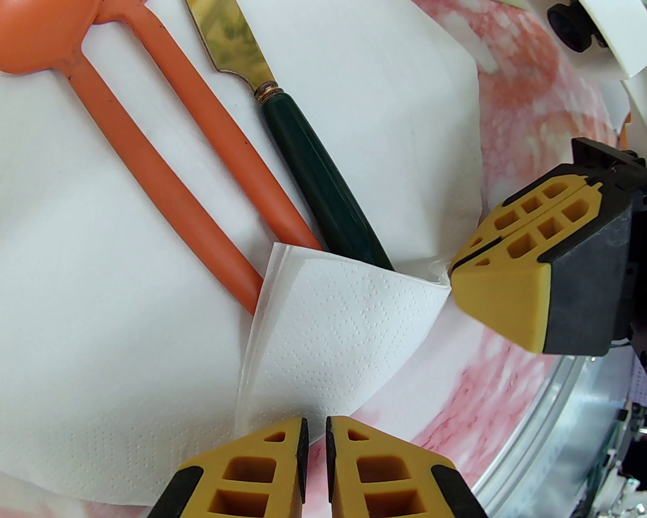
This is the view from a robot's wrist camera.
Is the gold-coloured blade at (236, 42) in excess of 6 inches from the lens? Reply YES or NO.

NO

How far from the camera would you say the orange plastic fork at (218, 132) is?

Approximately 3.1 inches

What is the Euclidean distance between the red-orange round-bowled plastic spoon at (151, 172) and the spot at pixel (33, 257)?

Approximately 1.5 inches

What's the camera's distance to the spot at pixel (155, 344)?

Approximately 3.0 inches

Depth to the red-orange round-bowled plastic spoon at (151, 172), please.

Approximately 2.8 inches

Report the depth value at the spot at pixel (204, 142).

Approximately 3.2 inches

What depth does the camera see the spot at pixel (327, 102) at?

Approximately 3.8 inches

